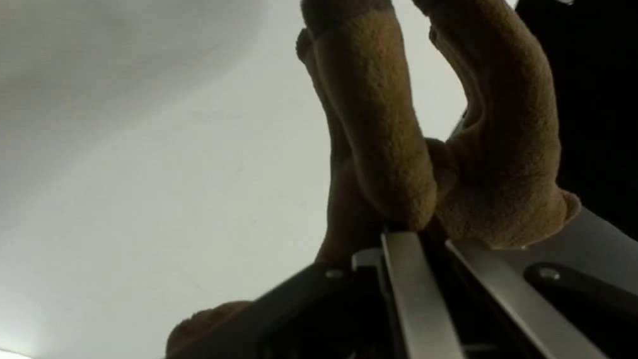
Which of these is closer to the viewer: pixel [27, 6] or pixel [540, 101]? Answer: Pixel [540, 101], by the look of it.
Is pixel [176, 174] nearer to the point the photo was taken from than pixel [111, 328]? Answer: Yep
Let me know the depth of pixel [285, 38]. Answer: About 0.283 m from the camera.
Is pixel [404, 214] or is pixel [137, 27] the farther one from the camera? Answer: I'd go with pixel [137, 27].
